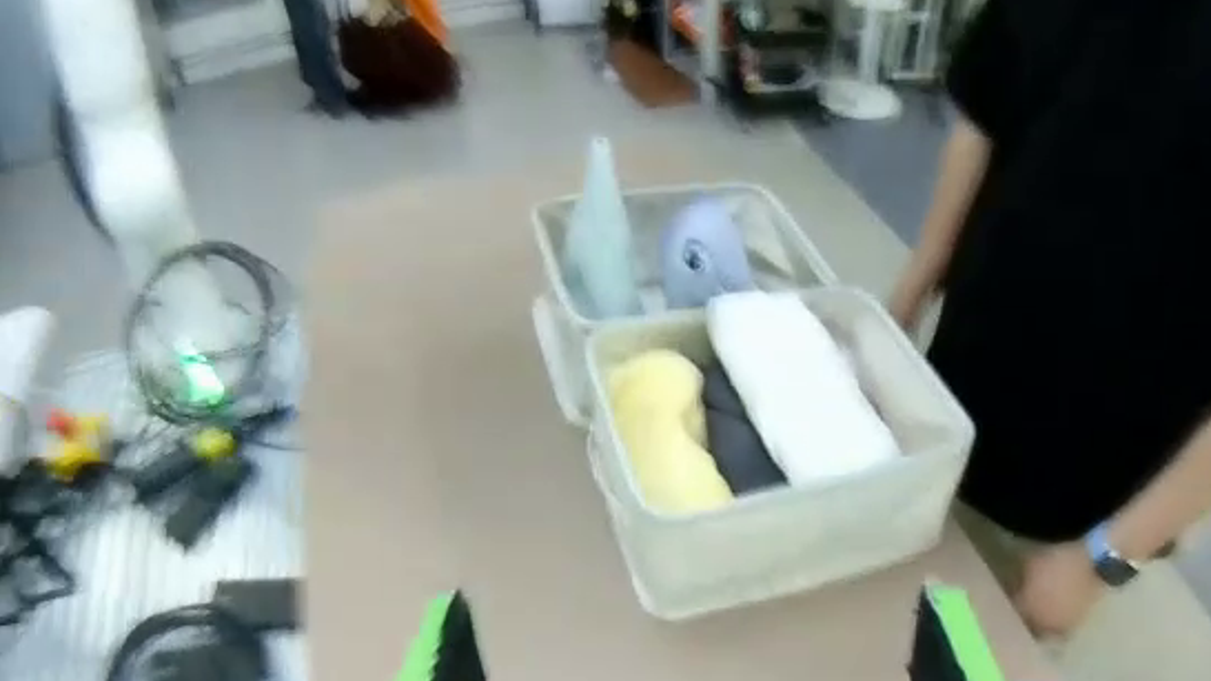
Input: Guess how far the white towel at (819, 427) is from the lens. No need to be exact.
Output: 0.63m
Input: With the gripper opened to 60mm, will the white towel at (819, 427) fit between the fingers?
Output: no
